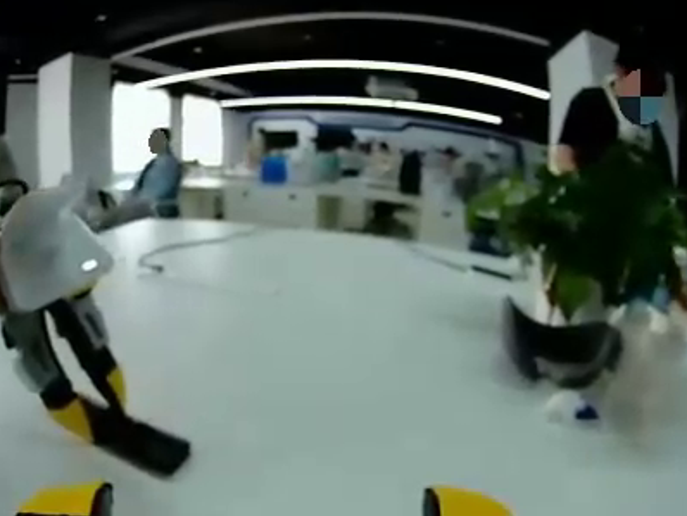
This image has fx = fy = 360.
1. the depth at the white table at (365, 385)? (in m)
approximately 0.37 meters
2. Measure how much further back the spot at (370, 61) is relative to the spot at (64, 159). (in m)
approximately 1.30 meters
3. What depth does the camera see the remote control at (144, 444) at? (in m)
approximately 0.23 meters
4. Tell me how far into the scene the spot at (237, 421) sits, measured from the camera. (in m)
approximately 0.29 meters
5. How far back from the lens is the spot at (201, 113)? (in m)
approximately 4.84 meters
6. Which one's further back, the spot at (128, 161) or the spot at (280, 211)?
the spot at (128, 161)
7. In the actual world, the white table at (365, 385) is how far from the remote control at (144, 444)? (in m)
approximately 0.23 meters
